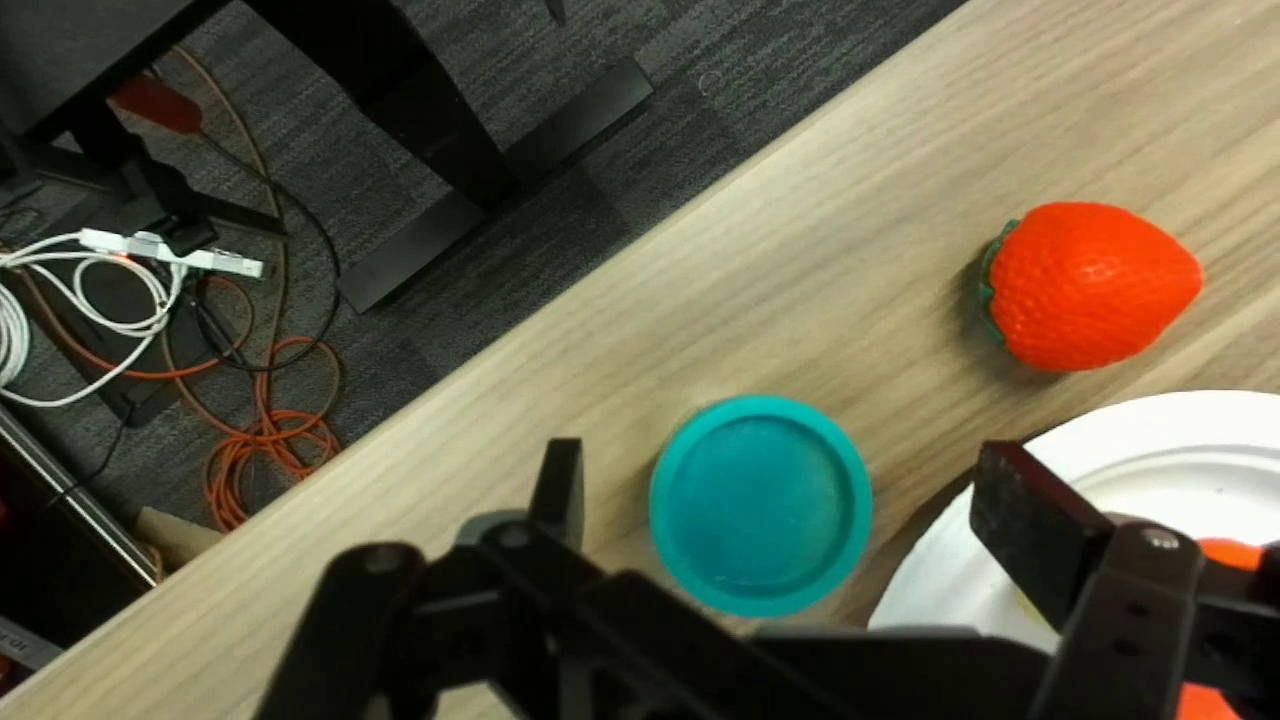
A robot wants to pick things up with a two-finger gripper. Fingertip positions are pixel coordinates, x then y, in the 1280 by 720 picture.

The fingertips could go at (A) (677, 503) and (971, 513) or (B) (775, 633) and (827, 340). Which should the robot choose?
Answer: B

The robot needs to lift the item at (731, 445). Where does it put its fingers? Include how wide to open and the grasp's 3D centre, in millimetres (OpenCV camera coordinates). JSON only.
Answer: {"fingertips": [[632, 568], [845, 393]], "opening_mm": 74, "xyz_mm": [26, 31, 197]}

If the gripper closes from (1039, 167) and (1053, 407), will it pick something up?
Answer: Yes

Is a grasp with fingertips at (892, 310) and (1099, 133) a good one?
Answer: No

